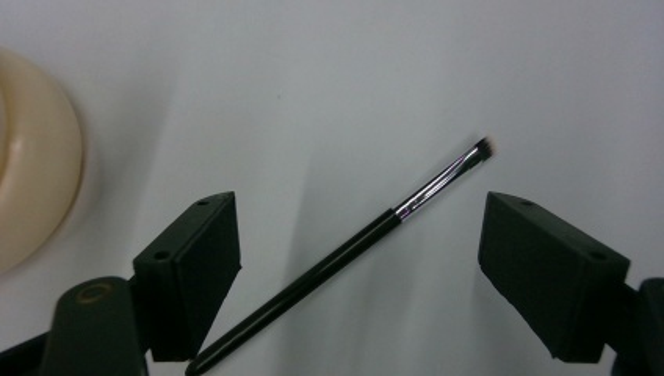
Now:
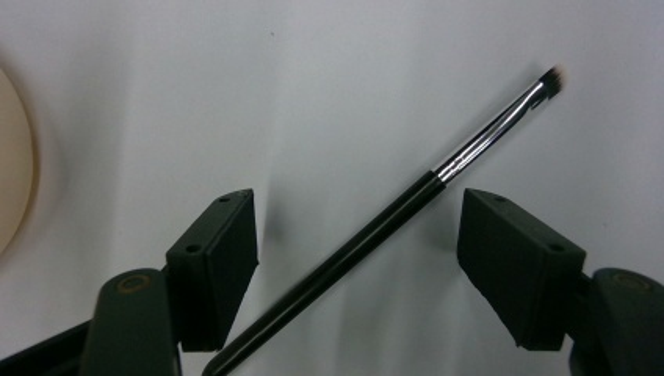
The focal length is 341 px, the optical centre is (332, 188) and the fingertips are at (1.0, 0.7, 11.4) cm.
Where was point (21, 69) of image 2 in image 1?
[83, 106]
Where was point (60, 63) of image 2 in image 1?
[114, 105]
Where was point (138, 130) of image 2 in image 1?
[165, 160]
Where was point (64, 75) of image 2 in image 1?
[115, 114]
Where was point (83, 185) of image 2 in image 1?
[113, 199]
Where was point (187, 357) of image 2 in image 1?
[156, 368]
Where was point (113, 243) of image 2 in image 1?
[130, 248]
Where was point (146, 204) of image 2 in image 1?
[162, 219]
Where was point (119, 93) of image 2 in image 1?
[155, 131]
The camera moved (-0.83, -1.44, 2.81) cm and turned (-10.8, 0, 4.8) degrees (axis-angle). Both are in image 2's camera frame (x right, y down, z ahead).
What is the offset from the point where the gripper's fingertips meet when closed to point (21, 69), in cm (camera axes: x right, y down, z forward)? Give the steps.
Same point in image 1: (83, 106)
Lens distortion: small
With the camera's turn undone = (83, 106) rotated by (10.8, 0, -4.8) degrees = (59, 57)
Disparity in x = 59 - 21 = 38 px
Pixels from centre = 59 - 332 = -273 px
Depth = (focal length · move right - pixels from centre · move ahead) / disparity = (341 · (-0.83) - (-273) · 2.81) / 38 = (-283.03 - (-767.13)) / 38 = 484.1 / 38 = 12.7 cm
Right of the camera = (x - centre x) · depth / focal length = (21 - 332) · 12.7 / 341 = -11.6 cm
Down from the camera = (y - centre y) · depth / focal length = (69 - 188) · 12.7 / 341 = -4.4 cm
From the fingertips = (right, down, depth) - fingertips = (-11.6, -4.4, 12.7) - (1.0, 0.7, 11.4) = (-12.6, -5.1, 1.3) cm
Would the fingertips close on that exact spot? no
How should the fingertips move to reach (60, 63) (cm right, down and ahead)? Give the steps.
Same point in image 1: (114, 105)
Lens distortion: small
With the camera's turn undone = (114, 105) rotated by (10.8, 0, -4.8) degrees = (91, 53)
Disparity in x = 91 - 60 = 31 px
Pixels from centre = 91 - 332 = -241 px
Depth = (focal length · move right - pixels from centre · move ahead) / disparity = (341 · (-0.83) - (-241) · 2.81) / 31 = (-283.03 - (-677.21)) / 31 = 394.18 / 31 = 12.7 cm
Right of the camera = (x - centre x) · depth / focal length = (60 - 332) · 12.7 / 341 = -10.1 cm
Down from the camera = (y - centre y) · depth / focal length = (63 - 188) · 12.7 / 341 = -4.7 cm
From the fingertips = (right, down, depth) - fingertips = (-10.1, -4.7, 12.7) - (1.0, 0.7, 11.4) = (-11.1, -5.4, 1.3) cm
Would the fingertips close on that exact spot? no
